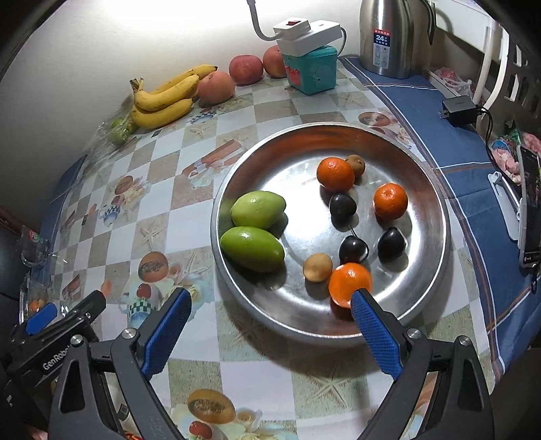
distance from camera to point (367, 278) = 146 millimetres
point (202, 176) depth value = 264 millimetres
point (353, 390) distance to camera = 131 millimetres
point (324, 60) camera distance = 237 millimetres
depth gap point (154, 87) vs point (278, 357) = 209 millimetres
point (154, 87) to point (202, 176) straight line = 369 millimetres
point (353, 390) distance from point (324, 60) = 424 millimetres
